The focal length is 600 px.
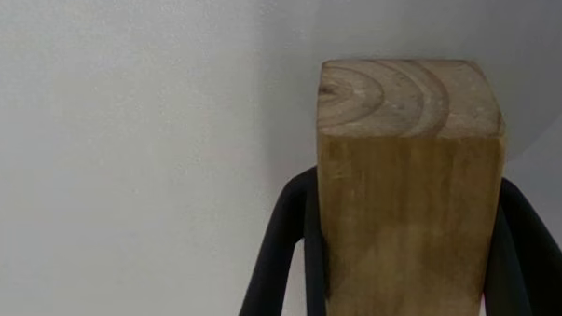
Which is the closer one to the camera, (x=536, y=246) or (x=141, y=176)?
(x=536, y=246)

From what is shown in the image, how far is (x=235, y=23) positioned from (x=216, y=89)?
15mm

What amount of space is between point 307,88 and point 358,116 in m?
0.031

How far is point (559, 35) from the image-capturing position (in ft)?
0.354

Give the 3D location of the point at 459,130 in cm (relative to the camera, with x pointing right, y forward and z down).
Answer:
(2.8, 9.1, -0.4)

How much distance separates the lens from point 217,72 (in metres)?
0.128

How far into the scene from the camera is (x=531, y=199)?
0.124 metres

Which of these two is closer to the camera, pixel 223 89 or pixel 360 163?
pixel 360 163

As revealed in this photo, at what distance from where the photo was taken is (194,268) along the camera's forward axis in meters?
0.156

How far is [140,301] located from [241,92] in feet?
0.231

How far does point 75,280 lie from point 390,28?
10.9cm

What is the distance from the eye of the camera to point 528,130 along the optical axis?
11.7 cm

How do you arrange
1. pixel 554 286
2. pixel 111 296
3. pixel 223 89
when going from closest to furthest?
pixel 554 286, pixel 223 89, pixel 111 296

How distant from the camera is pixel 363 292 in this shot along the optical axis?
10.6 cm

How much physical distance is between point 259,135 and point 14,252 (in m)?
0.080

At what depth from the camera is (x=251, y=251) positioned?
14.9 centimetres

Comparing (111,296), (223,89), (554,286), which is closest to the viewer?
(554,286)

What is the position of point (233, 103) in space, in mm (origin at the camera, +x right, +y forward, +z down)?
(-10, 131, -11)

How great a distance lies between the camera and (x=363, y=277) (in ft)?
0.344

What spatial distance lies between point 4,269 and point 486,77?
0.446 feet

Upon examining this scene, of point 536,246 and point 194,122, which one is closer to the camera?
point 536,246

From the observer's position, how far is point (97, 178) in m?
0.149

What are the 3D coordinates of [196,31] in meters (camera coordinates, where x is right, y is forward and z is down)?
(-0.016, 0.126, -0.025)
